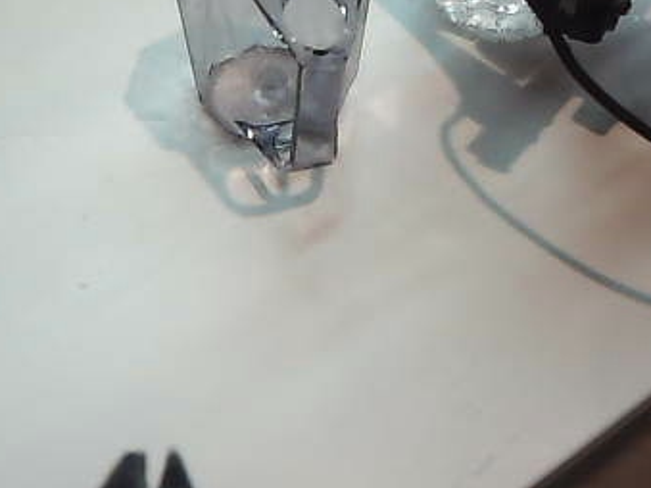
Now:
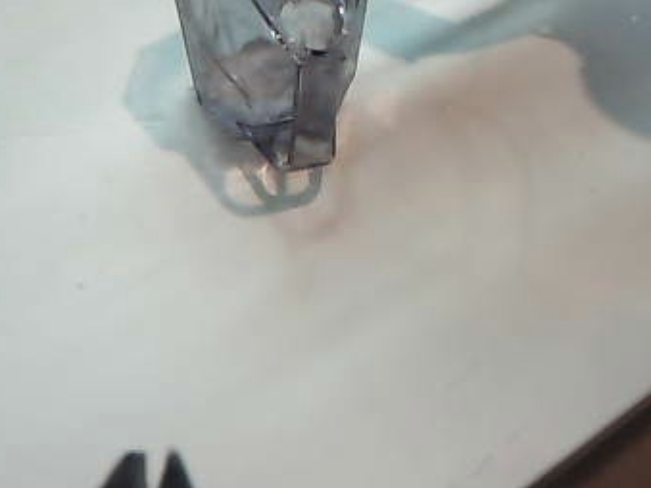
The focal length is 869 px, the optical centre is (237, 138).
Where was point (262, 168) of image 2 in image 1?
[264, 168]
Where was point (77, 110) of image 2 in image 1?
[79, 110]
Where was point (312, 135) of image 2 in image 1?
[313, 135]
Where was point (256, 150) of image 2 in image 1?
[258, 151]
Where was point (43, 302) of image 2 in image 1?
[44, 302]
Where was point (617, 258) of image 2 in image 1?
[618, 259]
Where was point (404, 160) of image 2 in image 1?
[405, 160]
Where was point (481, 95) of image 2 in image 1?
[482, 95]
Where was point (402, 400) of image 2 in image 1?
[403, 400]
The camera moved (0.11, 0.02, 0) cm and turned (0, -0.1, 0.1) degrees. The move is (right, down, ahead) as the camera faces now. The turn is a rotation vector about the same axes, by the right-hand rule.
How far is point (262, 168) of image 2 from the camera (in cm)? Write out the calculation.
Match in image 1: (264, 168)
Lens distortion: small
With the camera's turn undone = (264, 168) rotated by (0, 0.1, -0.1) degrees = (266, 168)
Parallax in x = 266 - 262 = 4 px, too small to triangulate
Estimated depth: about 36.3 cm
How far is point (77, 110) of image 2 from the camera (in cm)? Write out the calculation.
Match in image 1: (79, 110)
Lens distortion: small
With the camera's turn undone = (79, 110) rotated by (0, 0.1, -0.1) degrees = (81, 110)
Parallax in x = 81 - 77 = 4 px, too small to triangulate
Estimated depth: about 38.5 cm
